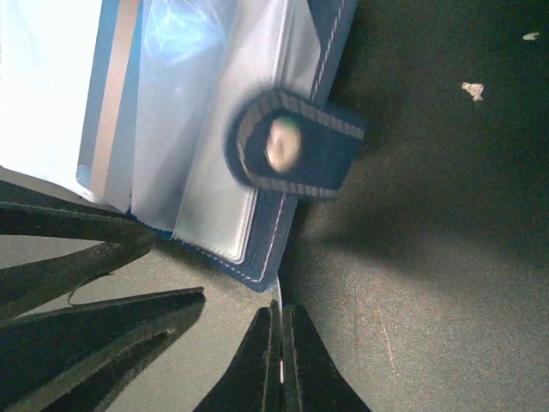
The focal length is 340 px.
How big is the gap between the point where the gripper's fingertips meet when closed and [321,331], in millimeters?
46

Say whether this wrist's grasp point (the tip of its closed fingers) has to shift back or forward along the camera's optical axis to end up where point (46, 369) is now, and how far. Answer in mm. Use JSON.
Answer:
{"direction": "back", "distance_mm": 29}

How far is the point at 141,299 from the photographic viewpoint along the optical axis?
0.322ft

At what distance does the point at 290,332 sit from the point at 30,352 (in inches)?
2.12

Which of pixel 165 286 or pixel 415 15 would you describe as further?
pixel 165 286

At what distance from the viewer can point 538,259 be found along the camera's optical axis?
10.3cm

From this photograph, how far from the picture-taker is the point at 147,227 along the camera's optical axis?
0.14 metres

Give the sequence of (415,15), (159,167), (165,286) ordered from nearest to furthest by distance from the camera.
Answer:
(415,15) < (159,167) < (165,286)

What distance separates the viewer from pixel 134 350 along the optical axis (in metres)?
0.11

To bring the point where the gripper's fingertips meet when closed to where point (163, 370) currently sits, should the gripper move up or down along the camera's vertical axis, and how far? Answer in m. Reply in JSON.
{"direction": "down", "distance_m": 0.050}

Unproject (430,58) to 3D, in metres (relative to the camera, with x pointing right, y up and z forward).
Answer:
(0.048, 0.045, 0.101)

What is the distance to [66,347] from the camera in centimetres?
7.2

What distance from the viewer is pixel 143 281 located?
161mm

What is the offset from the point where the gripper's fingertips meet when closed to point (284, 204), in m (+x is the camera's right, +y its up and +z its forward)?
(0.001, 0.034, 0.012)

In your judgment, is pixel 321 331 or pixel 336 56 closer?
pixel 336 56

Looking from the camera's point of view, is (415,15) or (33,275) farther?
(33,275)

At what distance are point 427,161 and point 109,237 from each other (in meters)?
0.12

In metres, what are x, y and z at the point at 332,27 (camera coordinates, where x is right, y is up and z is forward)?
(0.018, 0.053, 0.098)

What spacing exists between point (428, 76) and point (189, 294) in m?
0.10

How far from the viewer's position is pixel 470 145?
10.2 centimetres

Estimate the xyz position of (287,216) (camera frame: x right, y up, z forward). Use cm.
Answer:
(0.5, -0.3, 11.0)

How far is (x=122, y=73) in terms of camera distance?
119 millimetres

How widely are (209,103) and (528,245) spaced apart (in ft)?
0.36

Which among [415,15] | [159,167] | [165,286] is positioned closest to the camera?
[415,15]

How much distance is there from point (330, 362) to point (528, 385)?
9.5 cm

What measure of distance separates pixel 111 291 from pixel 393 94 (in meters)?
0.16

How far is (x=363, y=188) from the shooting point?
0.12 m
